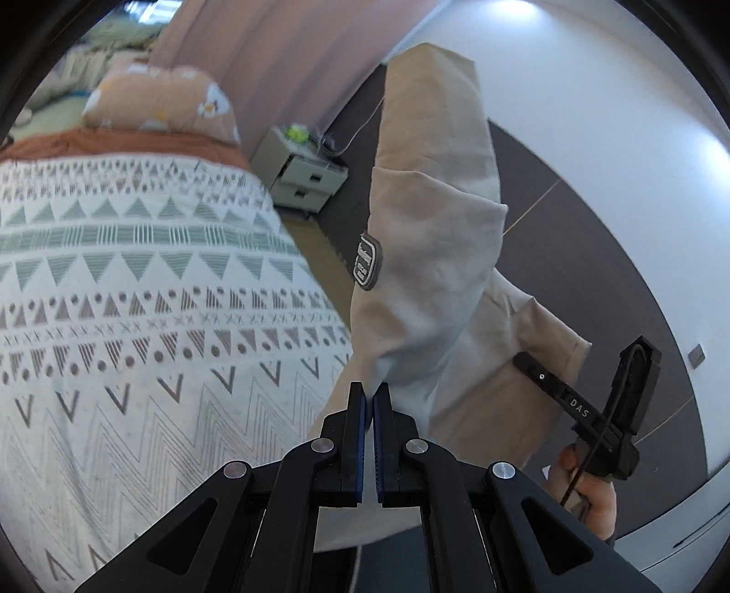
the spot at <351, 210> depth from viewpoint (inches): 61.8
viewer distance to the bed seen at <136, 283> (inches): 13.4
depth reading for the spot at <167, 324> (inches): 13.4
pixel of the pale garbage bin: No pale garbage bin visible.
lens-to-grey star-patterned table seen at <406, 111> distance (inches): No grey star-patterned table in this image.
